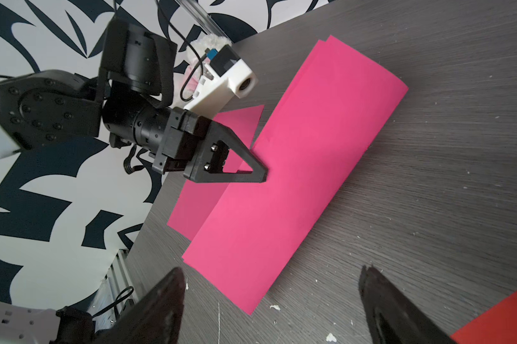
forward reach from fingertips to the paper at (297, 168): 13.9 cm.
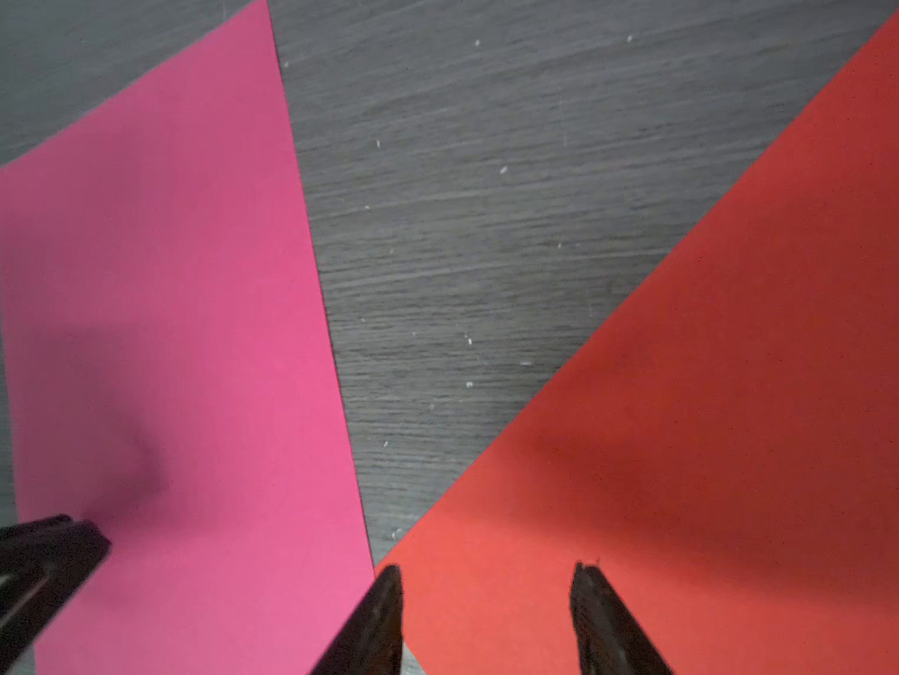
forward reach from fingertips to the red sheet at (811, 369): 3.7 cm.
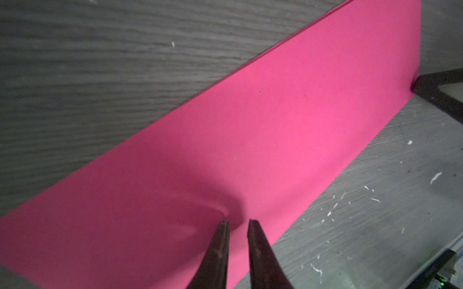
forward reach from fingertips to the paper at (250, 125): 2.0 cm.
